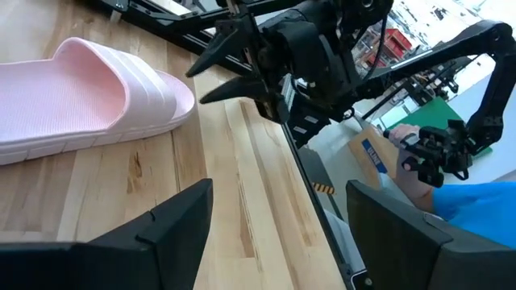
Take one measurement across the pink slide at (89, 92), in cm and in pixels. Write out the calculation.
Actual size ≈ 9.8 cm
Endpoints: (79, 38), (99, 144)
Size in the image = √((99 - 79)² + (144 - 38)²) = 108 px
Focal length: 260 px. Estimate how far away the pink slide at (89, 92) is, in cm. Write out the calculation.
Distance from the camera = focal length · actual size / size in the image = 260 · 9.8 / 108 = 23.6 cm
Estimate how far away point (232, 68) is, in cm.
53.8
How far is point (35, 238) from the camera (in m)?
0.180
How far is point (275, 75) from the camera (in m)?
0.309
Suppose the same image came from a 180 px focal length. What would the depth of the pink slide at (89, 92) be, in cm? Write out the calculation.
Distance from the camera = focal length · actual size / size in the image = 180 · 9.8 / 108 = 16.3 cm
